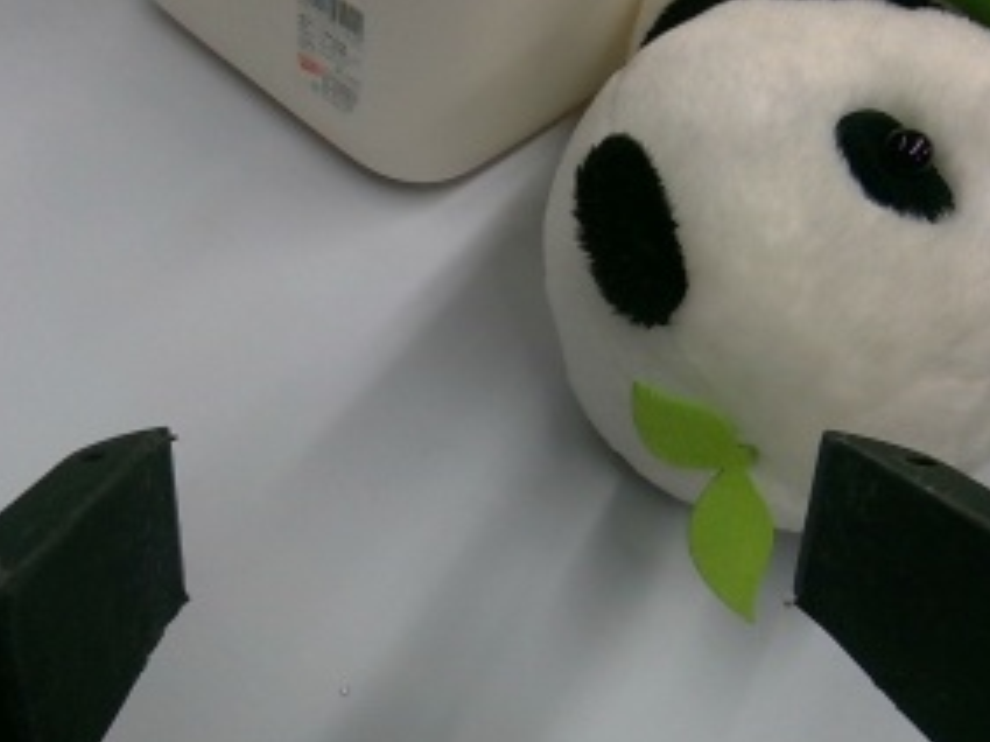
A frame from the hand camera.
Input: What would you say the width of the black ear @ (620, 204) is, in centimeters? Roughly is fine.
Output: 2 cm
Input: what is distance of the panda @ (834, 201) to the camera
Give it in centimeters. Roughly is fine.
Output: 15 cm
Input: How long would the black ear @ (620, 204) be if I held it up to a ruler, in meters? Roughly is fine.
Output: 0.04 m
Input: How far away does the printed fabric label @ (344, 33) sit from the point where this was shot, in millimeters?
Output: 220 mm
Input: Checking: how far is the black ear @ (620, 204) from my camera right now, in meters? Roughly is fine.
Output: 0.16 m
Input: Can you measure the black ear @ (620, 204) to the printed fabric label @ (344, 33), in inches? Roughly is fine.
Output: 4 in
